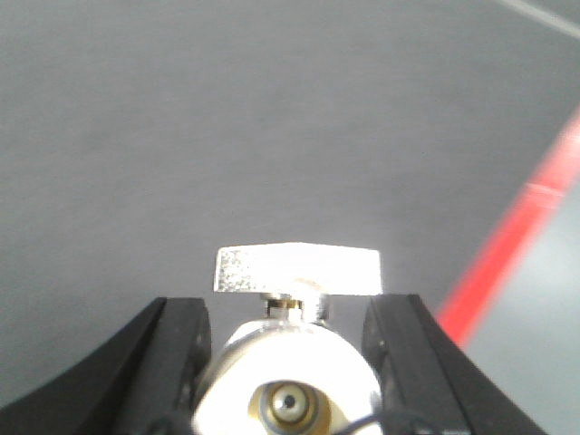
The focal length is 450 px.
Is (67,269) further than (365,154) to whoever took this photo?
No

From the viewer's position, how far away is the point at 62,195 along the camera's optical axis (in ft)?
1.545

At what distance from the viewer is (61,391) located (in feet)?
0.255

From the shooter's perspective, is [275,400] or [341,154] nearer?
[275,400]

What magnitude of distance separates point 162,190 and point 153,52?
0.196 meters

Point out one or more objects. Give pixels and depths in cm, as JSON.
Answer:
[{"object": "conveyor", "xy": [181, 136], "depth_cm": 53.2}]

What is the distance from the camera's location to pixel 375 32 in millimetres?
593

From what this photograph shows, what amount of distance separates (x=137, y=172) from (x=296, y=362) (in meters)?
0.434

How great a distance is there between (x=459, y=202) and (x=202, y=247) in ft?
0.942

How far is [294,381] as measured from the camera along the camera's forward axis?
10.0 cm

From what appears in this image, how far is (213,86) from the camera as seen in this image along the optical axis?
57.0cm

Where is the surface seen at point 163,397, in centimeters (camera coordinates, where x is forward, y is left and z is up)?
(8.1, 2.1, -3.6)

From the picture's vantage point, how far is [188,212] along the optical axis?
0.467 m

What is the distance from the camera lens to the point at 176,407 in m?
0.079

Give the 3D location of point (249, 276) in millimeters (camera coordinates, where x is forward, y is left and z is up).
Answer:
(117, 8, -21)

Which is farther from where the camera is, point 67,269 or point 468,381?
point 67,269

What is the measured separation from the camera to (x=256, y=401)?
0.336ft

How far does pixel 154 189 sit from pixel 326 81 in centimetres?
25.9
